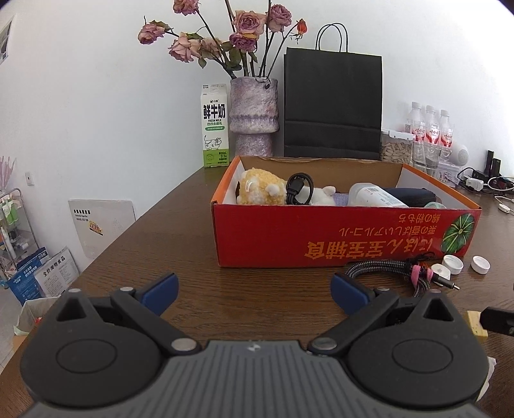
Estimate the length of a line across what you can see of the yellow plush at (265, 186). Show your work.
Actual span ~ 5.2 cm
Edge pixels: (240, 186), (285, 187)
Span in pixels = sqrt((285 - 240)**2 + (187 - 186)**2) = 45 px
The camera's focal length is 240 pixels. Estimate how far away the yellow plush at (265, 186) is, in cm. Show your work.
Distance = focal length * actual span / span in pixels = 240 * 5.2 / 45 = 27.7 cm
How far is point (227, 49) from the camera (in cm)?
50.6
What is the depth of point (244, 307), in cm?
19.7
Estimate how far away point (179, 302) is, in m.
0.200
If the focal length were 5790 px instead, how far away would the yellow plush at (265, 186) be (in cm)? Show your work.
Distance = focal length * actual span / span in pixels = 5790 * 5.2 / 45 = 669.1 cm
